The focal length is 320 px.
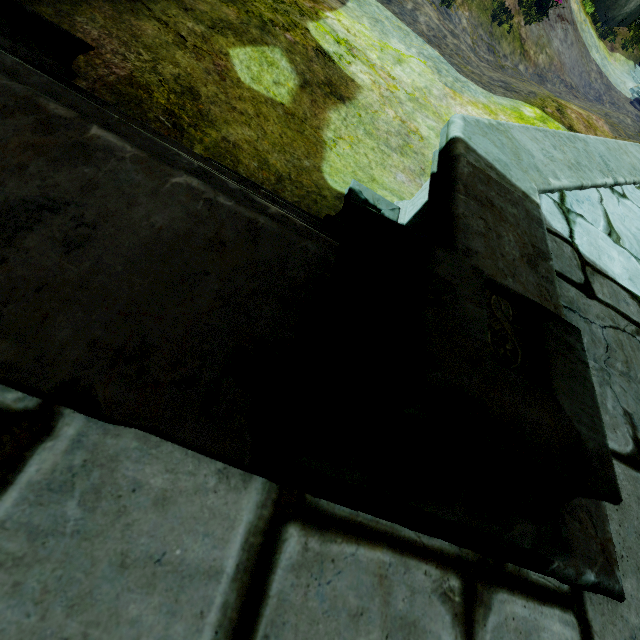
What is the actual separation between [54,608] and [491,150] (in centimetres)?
277

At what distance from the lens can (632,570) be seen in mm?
1070

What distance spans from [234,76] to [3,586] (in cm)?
326

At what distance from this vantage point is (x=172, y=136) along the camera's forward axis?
2.04 m

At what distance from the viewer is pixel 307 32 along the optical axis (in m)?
3.96

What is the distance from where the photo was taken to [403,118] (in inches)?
167

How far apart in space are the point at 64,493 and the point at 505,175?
253 centimetres

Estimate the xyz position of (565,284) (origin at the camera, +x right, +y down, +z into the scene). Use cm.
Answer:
(138, -20, 180)

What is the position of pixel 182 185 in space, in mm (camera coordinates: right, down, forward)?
(-412, -403, 958)

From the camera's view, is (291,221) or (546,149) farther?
(546,149)

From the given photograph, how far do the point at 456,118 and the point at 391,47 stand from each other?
16.0 ft

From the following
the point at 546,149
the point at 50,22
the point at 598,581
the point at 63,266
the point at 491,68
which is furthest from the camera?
the point at 491,68

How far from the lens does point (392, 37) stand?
6039 mm

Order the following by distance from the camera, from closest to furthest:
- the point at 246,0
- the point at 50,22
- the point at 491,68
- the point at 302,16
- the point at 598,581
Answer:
1. the point at 598,581
2. the point at 50,22
3. the point at 246,0
4. the point at 302,16
5. the point at 491,68

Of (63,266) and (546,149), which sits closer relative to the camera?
(63,266)

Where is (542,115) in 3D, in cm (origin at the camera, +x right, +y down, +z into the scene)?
(490, -451, 705)

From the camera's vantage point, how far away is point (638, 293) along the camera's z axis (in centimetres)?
219

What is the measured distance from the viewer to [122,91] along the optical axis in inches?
76.6

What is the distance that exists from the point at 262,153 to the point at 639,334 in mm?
2792

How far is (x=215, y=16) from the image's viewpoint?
9.30ft

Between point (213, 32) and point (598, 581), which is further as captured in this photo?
point (213, 32)

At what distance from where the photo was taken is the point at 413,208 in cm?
259

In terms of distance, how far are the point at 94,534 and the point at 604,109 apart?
1790 cm
